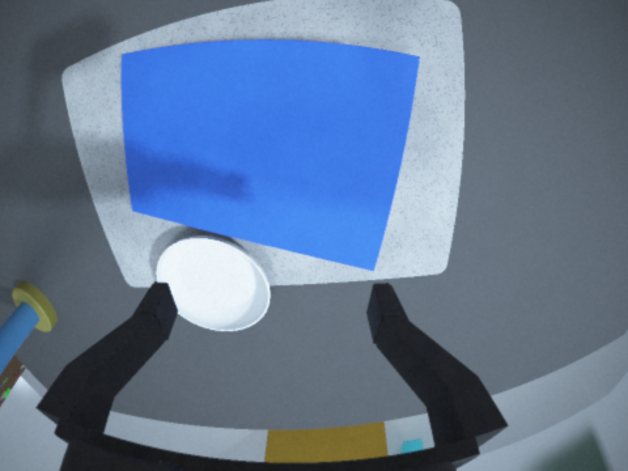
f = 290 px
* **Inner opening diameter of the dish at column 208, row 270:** 105 millimetres
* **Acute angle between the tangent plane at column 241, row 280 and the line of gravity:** 90°
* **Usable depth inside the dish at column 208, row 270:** 18 millimetres
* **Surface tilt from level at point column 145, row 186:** 14°
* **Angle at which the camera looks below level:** 61°
